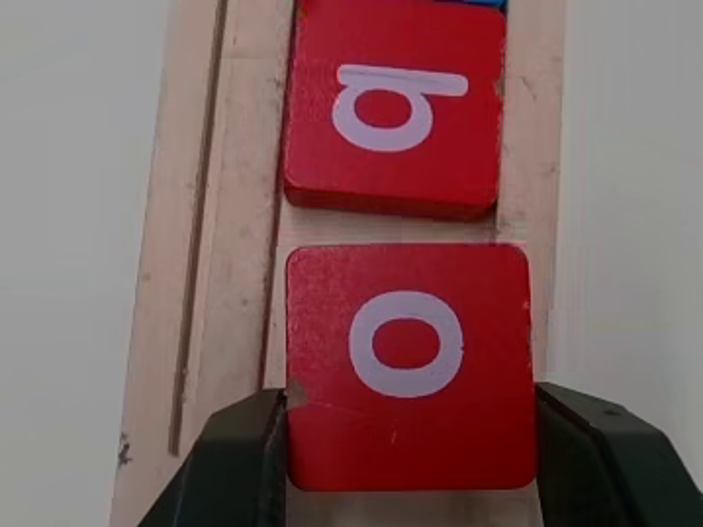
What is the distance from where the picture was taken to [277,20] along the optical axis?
120mm

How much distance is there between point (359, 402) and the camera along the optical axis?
91 mm

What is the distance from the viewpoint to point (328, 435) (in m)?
0.090

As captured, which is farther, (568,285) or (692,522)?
(568,285)

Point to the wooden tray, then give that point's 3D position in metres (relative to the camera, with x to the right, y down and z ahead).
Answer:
(214, 263), at (-0.020, 0.000, 0.112)

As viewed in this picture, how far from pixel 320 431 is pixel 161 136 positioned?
52 millimetres

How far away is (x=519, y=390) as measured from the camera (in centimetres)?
9.2

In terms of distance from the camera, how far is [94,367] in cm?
10.9

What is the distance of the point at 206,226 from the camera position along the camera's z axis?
0.113 meters

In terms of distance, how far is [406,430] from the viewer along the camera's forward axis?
0.297 feet

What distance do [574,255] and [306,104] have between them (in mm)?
47

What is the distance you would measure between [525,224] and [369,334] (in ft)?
0.124

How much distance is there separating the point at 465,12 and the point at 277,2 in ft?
0.093

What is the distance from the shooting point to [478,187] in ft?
0.363

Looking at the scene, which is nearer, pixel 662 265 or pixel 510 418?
pixel 510 418

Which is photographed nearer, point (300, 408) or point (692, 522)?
point (692, 522)

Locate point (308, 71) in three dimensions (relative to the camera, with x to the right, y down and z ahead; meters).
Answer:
(-0.006, -0.027, 0.111)

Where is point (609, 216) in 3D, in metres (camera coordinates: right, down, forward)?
(0.040, -0.007, 0.122)
